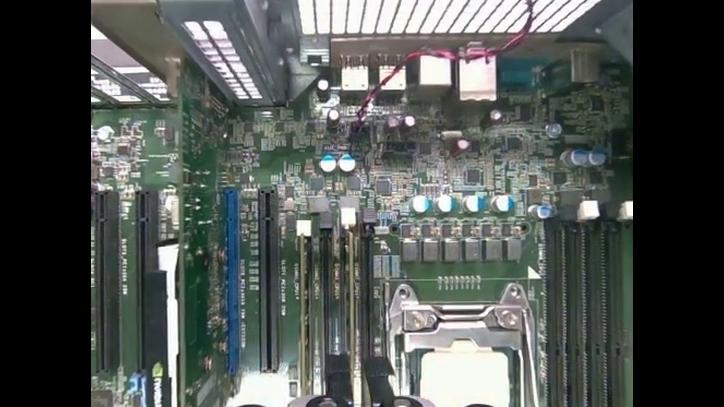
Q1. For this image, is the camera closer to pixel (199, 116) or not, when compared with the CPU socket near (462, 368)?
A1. Yes.

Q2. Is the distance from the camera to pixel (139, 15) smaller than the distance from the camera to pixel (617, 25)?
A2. Yes.

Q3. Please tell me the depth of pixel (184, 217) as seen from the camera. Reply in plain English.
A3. 14.6 centimeters, roughly.

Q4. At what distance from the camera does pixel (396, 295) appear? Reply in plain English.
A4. The camera is 21.9 centimeters from pixel (396, 295).

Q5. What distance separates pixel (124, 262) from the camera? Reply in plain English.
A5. Looks like 21.0 centimeters.

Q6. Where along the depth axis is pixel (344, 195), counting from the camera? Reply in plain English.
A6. About 22.0 centimeters from the camera.

